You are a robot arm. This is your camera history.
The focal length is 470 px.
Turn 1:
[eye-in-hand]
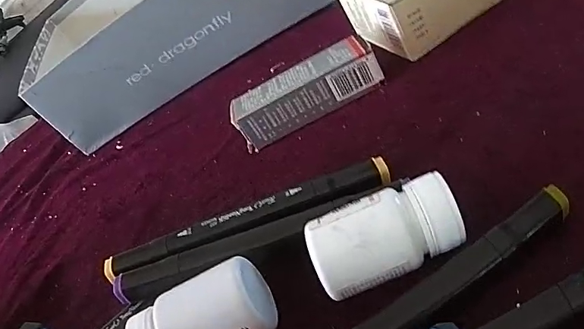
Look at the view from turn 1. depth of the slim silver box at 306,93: 10.4 inches
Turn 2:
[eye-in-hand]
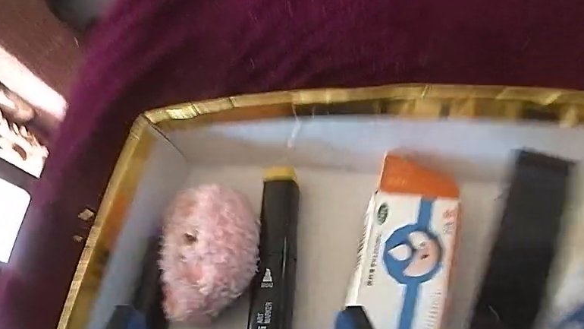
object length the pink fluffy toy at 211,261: 2.2 inches
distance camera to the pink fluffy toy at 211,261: 6.8 inches
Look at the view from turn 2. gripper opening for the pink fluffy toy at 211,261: 1.5 inches
